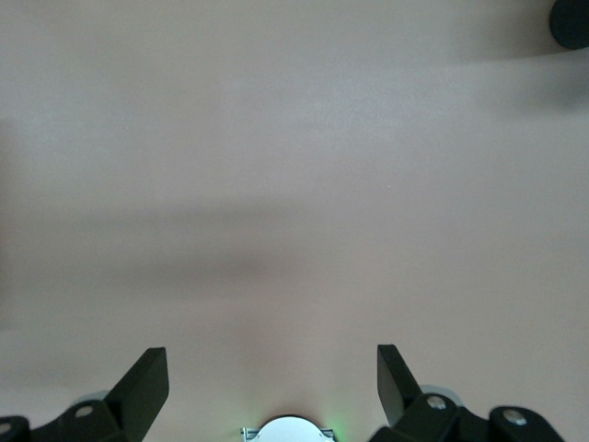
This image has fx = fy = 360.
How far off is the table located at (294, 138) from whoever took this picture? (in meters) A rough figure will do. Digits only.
0.61
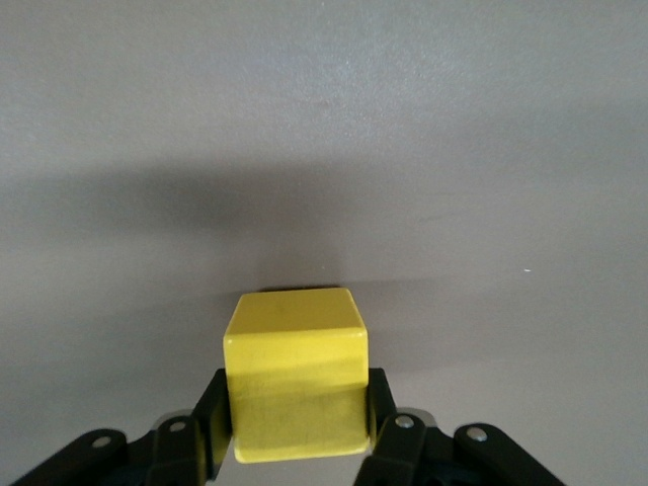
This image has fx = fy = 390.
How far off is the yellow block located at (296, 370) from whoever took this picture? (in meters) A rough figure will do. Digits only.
0.13
